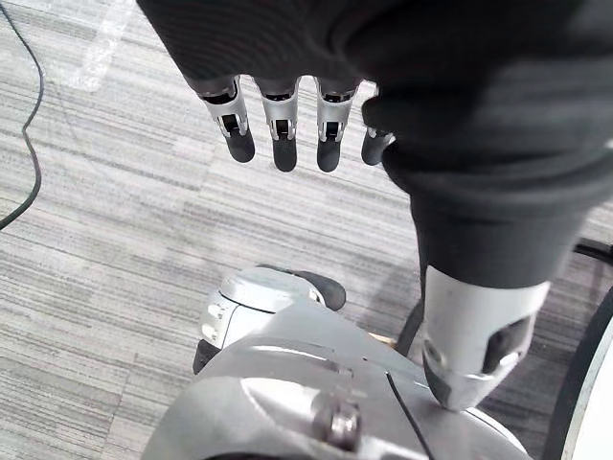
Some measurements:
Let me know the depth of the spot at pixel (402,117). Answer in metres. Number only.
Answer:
0.057
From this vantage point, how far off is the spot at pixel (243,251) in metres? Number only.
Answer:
0.569
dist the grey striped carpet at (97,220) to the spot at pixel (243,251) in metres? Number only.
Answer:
0.289
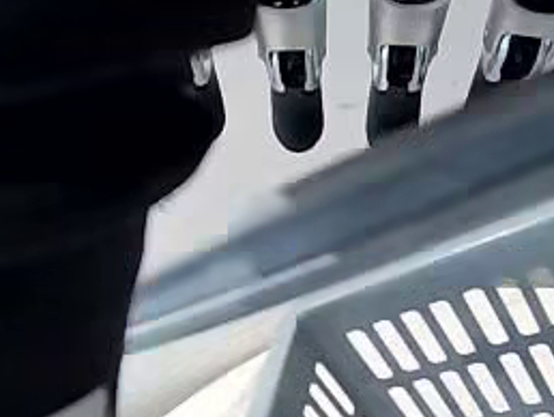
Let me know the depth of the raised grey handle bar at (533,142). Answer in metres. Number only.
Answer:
0.099
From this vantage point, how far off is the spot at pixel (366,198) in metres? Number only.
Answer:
0.109
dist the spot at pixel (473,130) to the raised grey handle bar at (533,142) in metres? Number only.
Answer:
0.009
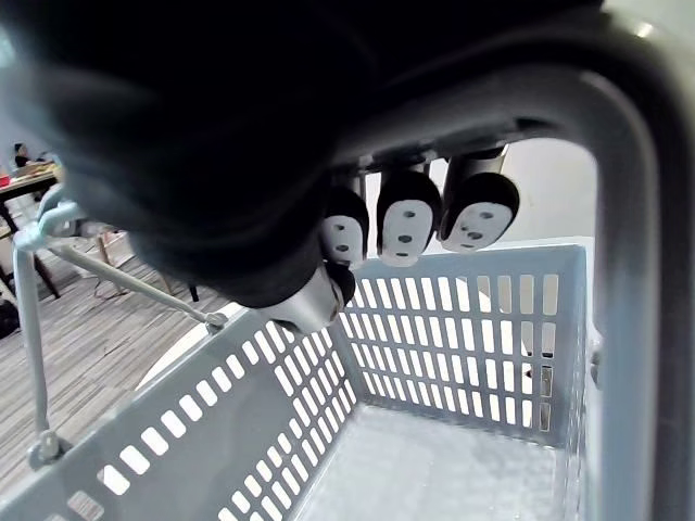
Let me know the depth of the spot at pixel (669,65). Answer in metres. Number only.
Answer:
0.039
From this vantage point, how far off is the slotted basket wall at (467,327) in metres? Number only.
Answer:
0.263
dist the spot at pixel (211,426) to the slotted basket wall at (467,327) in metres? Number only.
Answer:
0.206
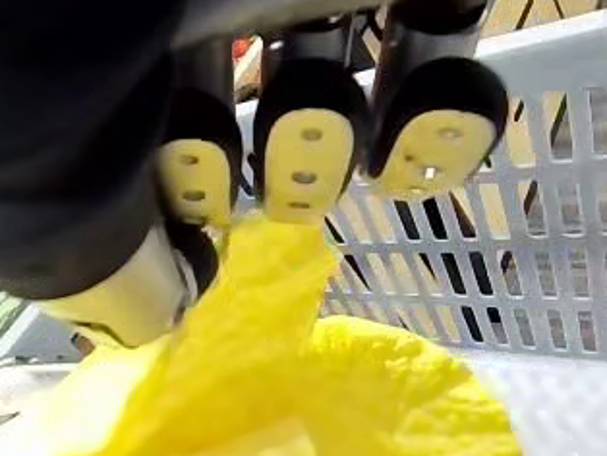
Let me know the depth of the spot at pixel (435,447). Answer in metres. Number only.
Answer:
0.165
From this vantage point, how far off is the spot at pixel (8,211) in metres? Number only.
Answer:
0.062
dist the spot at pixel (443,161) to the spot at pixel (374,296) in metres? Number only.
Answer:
0.265
